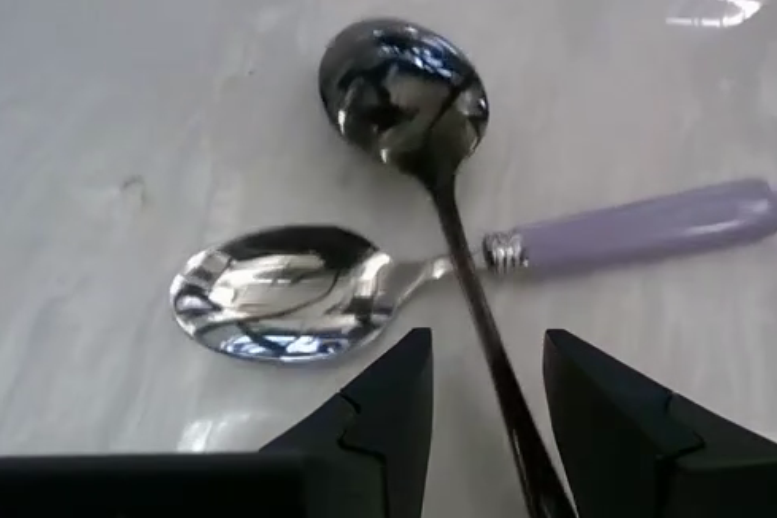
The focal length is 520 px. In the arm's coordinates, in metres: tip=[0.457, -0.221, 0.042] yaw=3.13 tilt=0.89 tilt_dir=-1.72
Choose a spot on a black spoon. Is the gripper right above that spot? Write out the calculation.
Black spoon: pixel (402, 92)
Going straight down, the gripper lands at: (466, 385)
Gap right in the picture ~ -0.021 m
Gap up in the picture ~ 0.070 m
Picture right, in the arm's axes = (cos(yaw), sin(yaw)) = (cos(3.13), sin(3.13)) = (-1.000, 0.012)
Picture up, in the arm's axes = (-sin(yaw), cos(yaw)) = (-0.012, -1.000)
Move = gap right * picture right + gap up * picture up = -0.021 * (-1.000, 0.012) + 0.070 * (-0.012, -1.000) = (0.020, -0.070) m
Target = tip + move = (0.457, -0.221) + (0.020, -0.070) = (0.477, -0.291) m
Distance to move = sqrt(0.020**2 + (-0.070)**2) = 0.073 m
Lined up (within 0.02 m)? 0.073 >= 0.02, so no
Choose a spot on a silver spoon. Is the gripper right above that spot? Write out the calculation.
Silver spoon: pixel (289, 294)
Going straight down, the gripper lands at: (466, 385)
Gap right in the picture ~ -0.043 m
Gap up in the picture ~ 0.014 m
Picture right, in the arm's axes = (cos(yaw), sin(yaw)) = (cos(3.13), sin(3.13)) = (-1.000, 0.012)
Picture up, in the arm's axes = (-sin(yaw), cos(yaw)) = (-0.012, -1.000)
Move = gap right * picture right + gap up * picture up = -0.043 * (-1.000, 0.012) + 0.014 * (-0.012, -1.000) = (0.043, -0.015) m
Target = tip + move = (0.457, -0.221) + (0.043, -0.015) = (0.500, -0.236) m
Distance to move = sqrt(0.043**2 + (-0.015)**2) = 0.046 m
Lined up (within 0.02 m)? 0.046 >= 0.02, so no
